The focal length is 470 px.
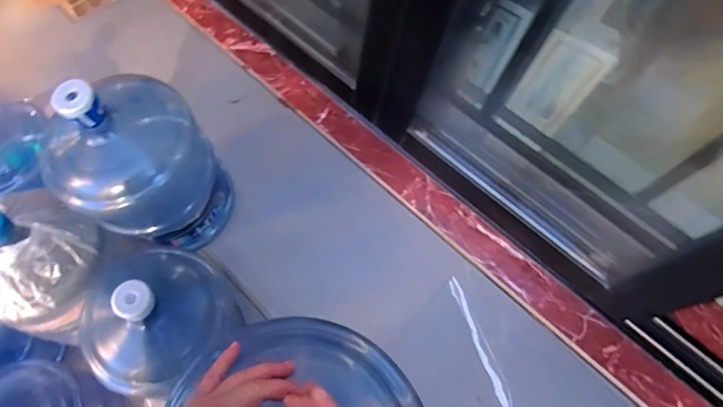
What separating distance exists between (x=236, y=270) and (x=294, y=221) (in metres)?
0.18

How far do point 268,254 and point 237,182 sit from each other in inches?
8.01

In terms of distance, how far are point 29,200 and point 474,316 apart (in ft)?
3.07

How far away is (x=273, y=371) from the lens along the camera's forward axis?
0.41 metres

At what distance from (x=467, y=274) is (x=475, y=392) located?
241 mm

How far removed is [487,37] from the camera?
0.99m

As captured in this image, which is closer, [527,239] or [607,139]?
[527,239]

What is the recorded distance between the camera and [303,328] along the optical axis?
0.50m

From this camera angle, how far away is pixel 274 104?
1236 mm

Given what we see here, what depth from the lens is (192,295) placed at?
2.905 feet

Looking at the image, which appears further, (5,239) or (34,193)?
(34,193)

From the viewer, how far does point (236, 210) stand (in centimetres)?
113.3

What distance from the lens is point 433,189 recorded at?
1177 millimetres

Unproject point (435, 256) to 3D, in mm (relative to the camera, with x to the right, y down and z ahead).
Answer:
(164, 119, 1106)

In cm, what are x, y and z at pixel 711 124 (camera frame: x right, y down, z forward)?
(93.7, -21.7, 137.7)

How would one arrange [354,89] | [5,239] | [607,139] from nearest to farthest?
[5,239], [354,89], [607,139]

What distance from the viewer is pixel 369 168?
46.94 inches

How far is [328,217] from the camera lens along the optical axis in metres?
1.15

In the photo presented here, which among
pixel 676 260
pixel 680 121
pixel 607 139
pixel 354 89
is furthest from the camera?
pixel 680 121

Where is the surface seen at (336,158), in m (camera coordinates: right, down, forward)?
(-0.067, -0.115, 1.203)

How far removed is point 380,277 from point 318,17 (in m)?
0.70

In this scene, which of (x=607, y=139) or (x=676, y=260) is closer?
(x=676, y=260)

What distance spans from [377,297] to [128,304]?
557mm
